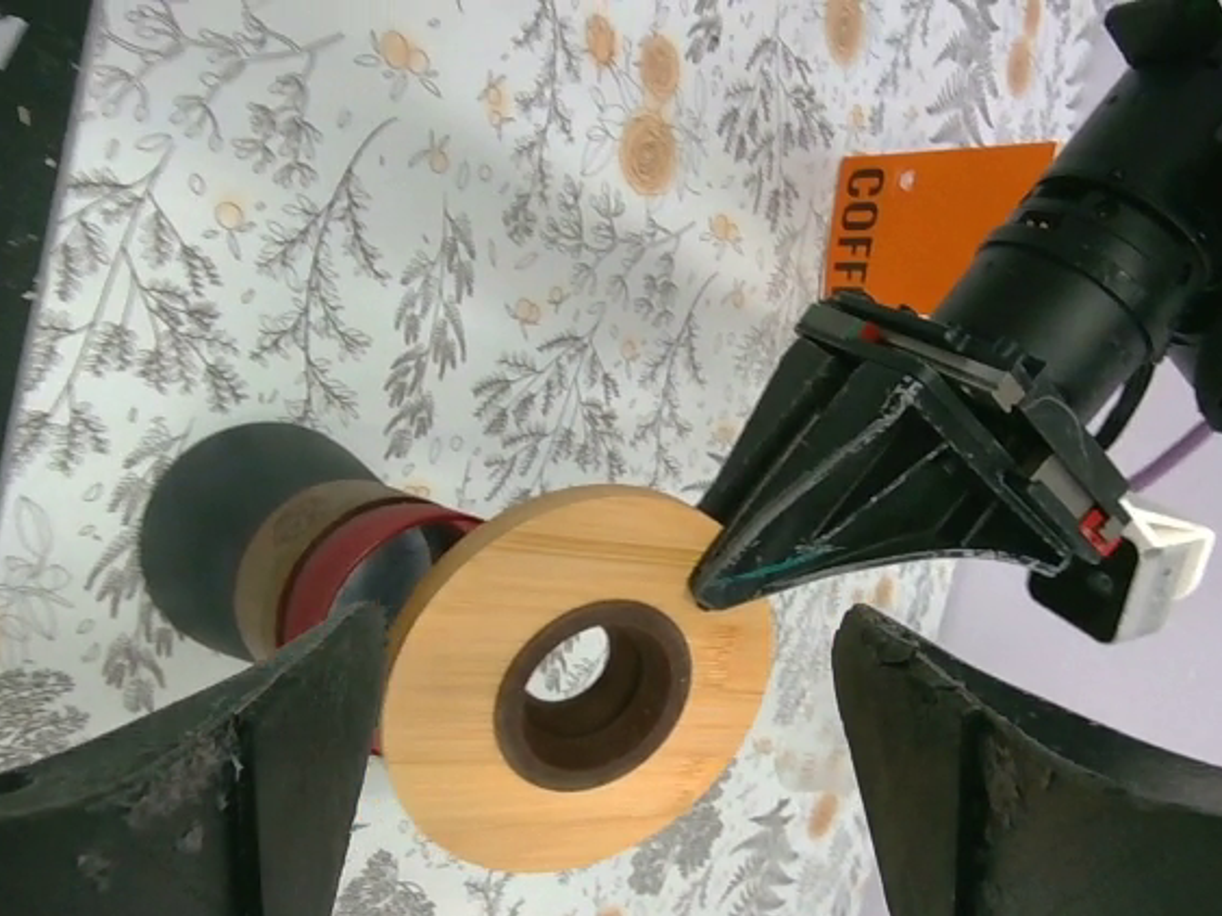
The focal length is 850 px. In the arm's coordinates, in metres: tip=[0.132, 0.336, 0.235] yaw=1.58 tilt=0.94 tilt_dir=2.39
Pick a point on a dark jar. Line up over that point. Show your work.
Dark jar: at (222, 522)
Where the gripper would land: (201, 465)
Gap right in the image ≈ -0.004 m
Gap up in the image ≈ -0.015 m
Image right, in the arm's axes = (cos(yaw), sin(yaw)) = (cos(1.58), sin(1.58)) = (-0.009, 1.000)
Image up, in the arm's axes = (-sin(yaw), cos(yaw)) = (-1.000, -0.009)
Move = gap right × image right + gap up × image up = -0.004 × (-0.009, 1.000) + (-0.015) × (-1.000, -0.009) = (0.015, -0.004) m
Target = tip + move = (0.132, 0.336) + (0.015, -0.004) = (0.147, 0.332) m
Distance to move = √(0.015² + (-0.004)²) = 0.016 m
Lined up before moving (within 0.02 m)? 0.016 < 0.02, so yes
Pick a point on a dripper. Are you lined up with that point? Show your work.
Dripper: at (472, 717)
Where the gripper would land: (201, 465)
Gap right in the image ≈ 0.012 m
Gap up in the image ≈ -0.046 m
Image right, in the arm's axes = (cos(yaw), sin(yaw)) = (cos(1.58), sin(1.58)) = (-0.009, 1.000)
Image up, in the arm's axes = (-sin(yaw), cos(yaw)) = (-1.000, -0.009)
Move = gap right × image right + gap up × image up = 0.012 × (-0.009, 1.000) + (-0.046) × (-1.000, -0.009) = (0.046, 0.012) m
Target = tip + move = (0.132, 0.336) + (0.046, 0.012) = (0.178, 0.348) m
Distance to move = √(0.046² + 0.012²) = 0.048 m
Lined up (within 0.02 m)? 0.048 ≥ 0.02, so no
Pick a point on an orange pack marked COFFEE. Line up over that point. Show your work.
Orange pack marked COFFEE: at (938, 218)
Where the gripper would land: (201, 465)
Gap right in the image ≈ 0.388 m
Gap up in the image ≈ 0.098 m
Image right, in the arm's axes = (cos(yaw), sin(yaw)) = (cos(1.58), sin(1.58)) = (-0.009, 1.000)
Image up, in the arm's axes = (-sin(yaw), cos(yaw)) = (-1.000, -0.009)
Move = gap right × image right + gap up × image up = 0.388 × (-0.009, 1.000) + 0.098 × (-1.000, -0.009) = (-0.101, 0.387) m
Target = tip + move = (0.132, 0.336) + (-0.101, 0.387) = (0.031, 0.723) m
Distance to move = √((-0.101)² + 0.387²) = 0.400 m
Lined up before moving (within 0.02 m)? 0.400 ≥ 0.02, so no
